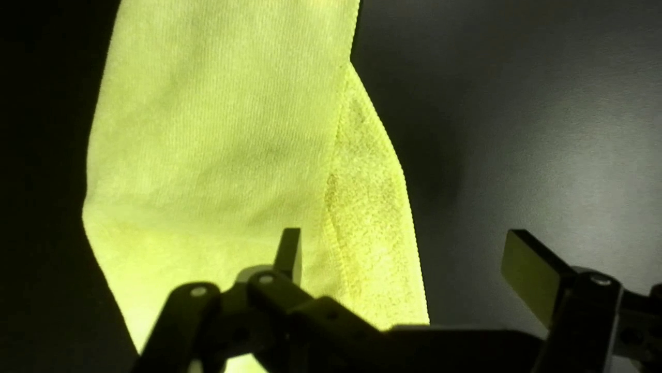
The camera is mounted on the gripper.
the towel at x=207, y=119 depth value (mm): 204
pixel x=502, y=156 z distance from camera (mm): 209
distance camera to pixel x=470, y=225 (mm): 221
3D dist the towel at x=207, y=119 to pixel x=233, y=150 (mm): 21
